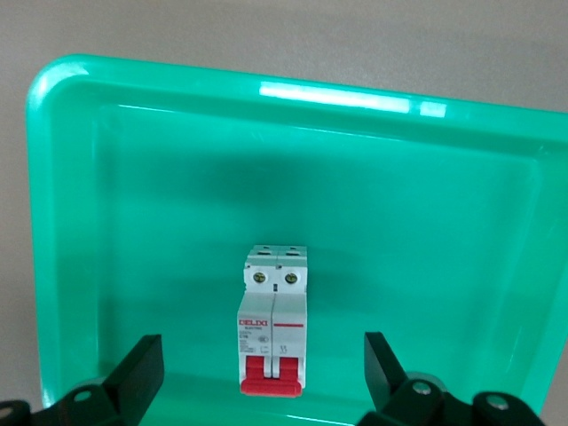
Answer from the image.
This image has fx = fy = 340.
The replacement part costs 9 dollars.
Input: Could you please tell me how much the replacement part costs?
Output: 9 dollars
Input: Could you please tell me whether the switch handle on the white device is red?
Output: Yes, it is red.
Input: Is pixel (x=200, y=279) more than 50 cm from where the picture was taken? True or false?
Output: False
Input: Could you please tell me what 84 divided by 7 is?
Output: 12
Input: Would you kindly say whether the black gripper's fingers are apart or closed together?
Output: They are apart.
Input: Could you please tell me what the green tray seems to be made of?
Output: The green tray seems to be made of plastic.
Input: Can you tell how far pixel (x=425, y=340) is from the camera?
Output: Approx. 24.0 cm
